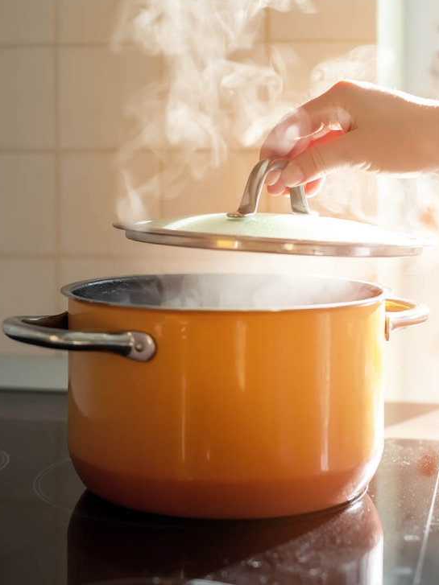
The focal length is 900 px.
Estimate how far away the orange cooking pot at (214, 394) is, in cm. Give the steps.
Edges: (2, 322), (425, 320)
Physical size ≈ 31.8 cm
Apparent size = sqrt((425 - 2)^2 + (322 - 320)^2) = 423 px
Depth = focal length * physical size / apparent size = 900 * 31.8 / 423 = 67.7 cm
